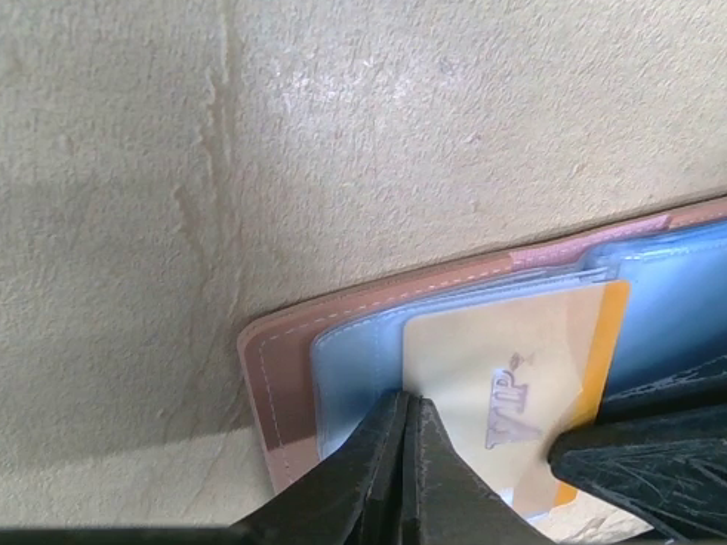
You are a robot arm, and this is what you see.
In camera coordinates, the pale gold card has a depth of 150 millimetres.
